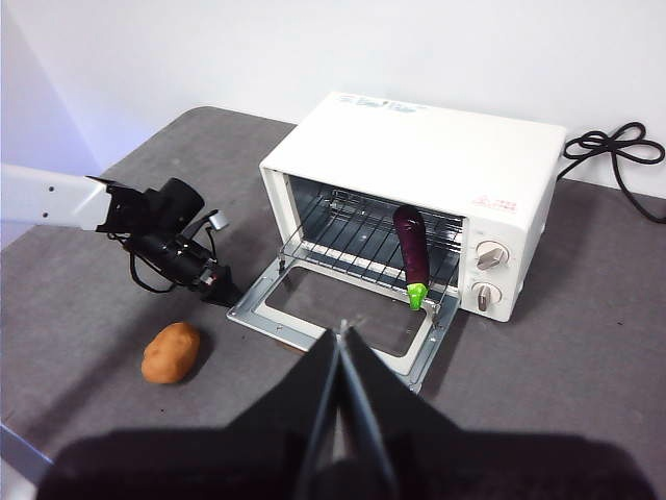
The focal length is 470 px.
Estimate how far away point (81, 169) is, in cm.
160.9
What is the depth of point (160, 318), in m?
0.73
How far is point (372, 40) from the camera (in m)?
0.86
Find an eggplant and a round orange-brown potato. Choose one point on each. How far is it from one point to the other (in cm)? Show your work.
Eggplant: at (408, 221), depth ≈ 63.4 cm
Round orange-brown potato: at (170, 356), depth ≈ 62.6 cm
Offset across the image ≈ 36.6 cm
Depth offset = 63.4 - 62.6 = 0.8 cm
Total distance = sqrt(offset across the image^2 + depth offset^2) = sqrt(36.6^2 + 0.8^2) = 36.6 cm
